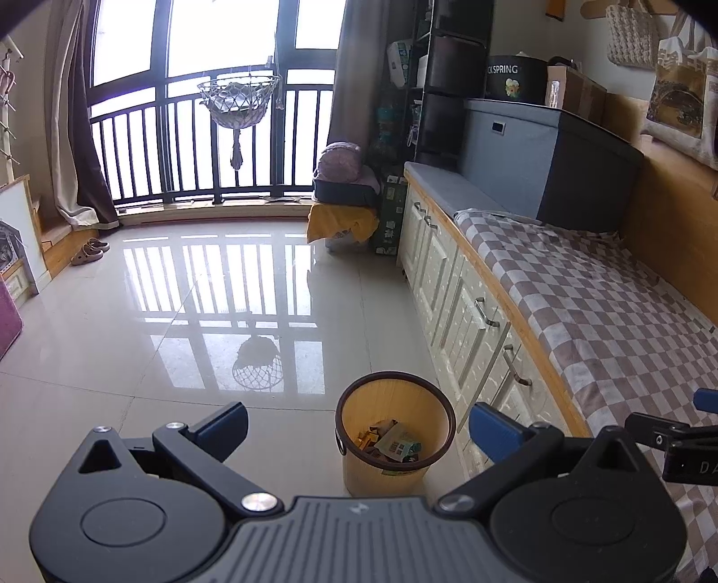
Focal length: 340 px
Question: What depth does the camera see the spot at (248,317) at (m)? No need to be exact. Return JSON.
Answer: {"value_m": 1.3}

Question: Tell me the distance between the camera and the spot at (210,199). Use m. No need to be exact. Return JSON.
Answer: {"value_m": 2.1}

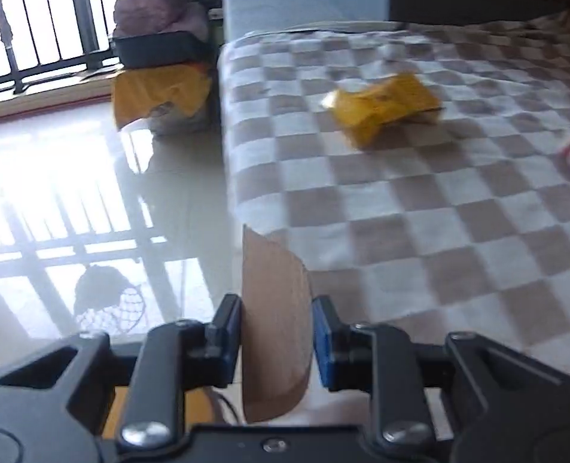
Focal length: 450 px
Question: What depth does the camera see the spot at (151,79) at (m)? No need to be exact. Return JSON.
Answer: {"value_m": 1.4}

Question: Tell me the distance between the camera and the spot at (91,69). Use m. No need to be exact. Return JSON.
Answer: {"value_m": 2.0}

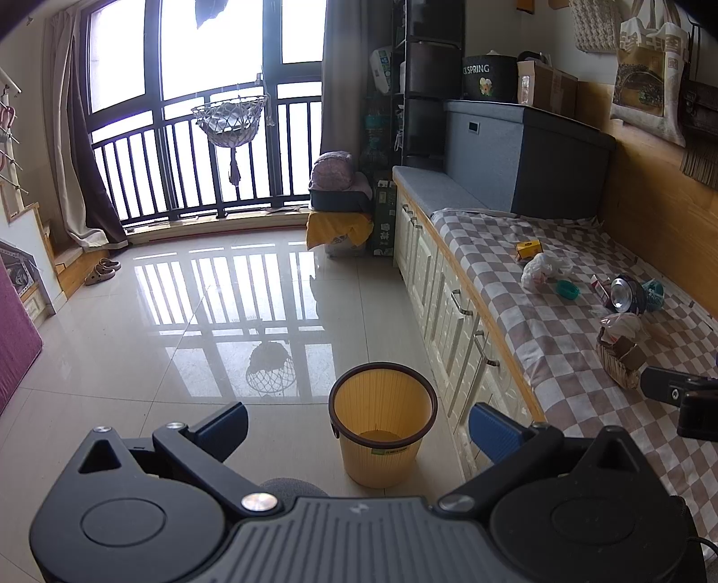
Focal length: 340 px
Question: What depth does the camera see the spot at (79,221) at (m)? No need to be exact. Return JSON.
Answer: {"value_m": 1.7}

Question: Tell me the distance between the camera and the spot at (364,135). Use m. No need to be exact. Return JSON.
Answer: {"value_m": 1.8}

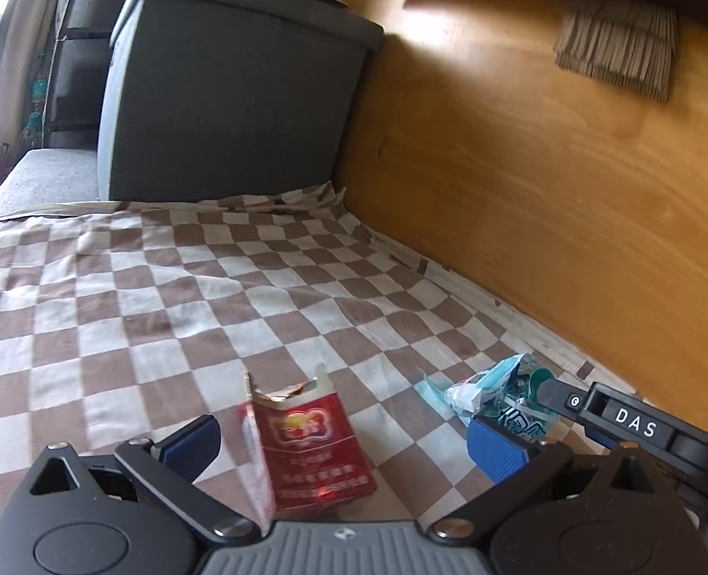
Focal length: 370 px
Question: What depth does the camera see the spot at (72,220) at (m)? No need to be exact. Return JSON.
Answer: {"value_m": 0.3}

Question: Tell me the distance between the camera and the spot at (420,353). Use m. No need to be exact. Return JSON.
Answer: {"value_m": 0.3}

